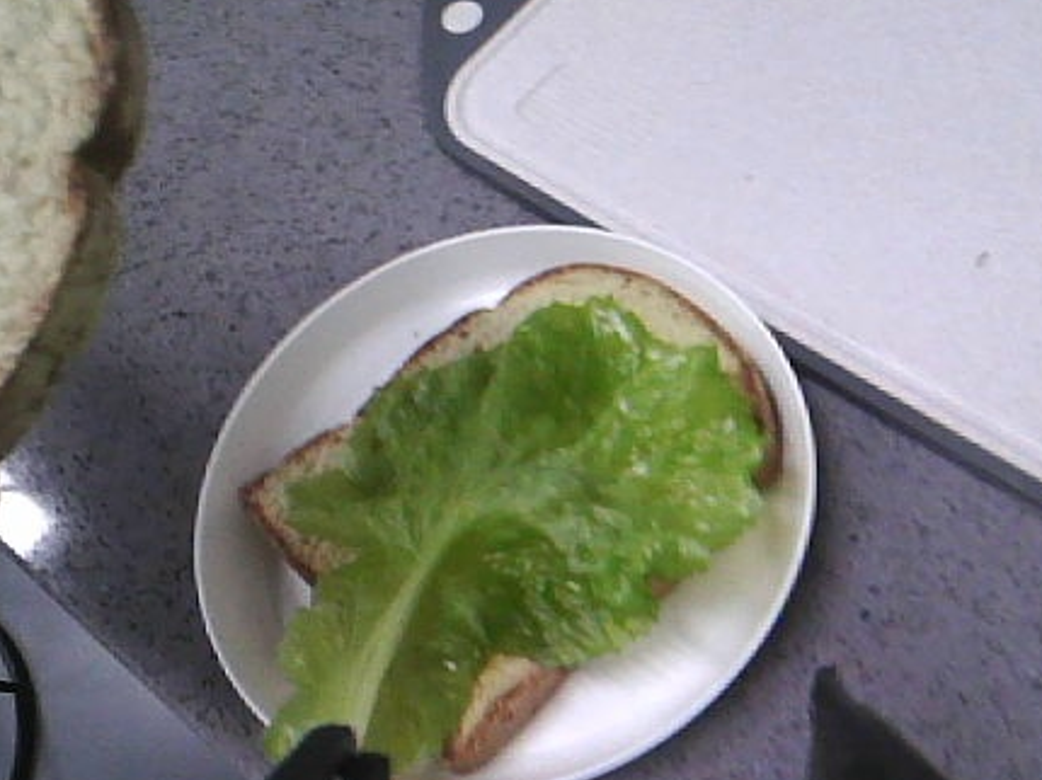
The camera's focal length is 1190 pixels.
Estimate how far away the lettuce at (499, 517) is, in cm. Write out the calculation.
True span ≈ 13.9 cm
Endpoints: (282, 643), (733, 382)
Span in pixels = √((733 − 282)² + (643 − 382)²) = 521 px
Depth = focal length × true span / span in pixels = 1190 × 13.9 / 521 = 31.7 cm
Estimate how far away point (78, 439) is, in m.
0.410
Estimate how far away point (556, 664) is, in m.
0.315
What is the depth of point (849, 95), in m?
0.396
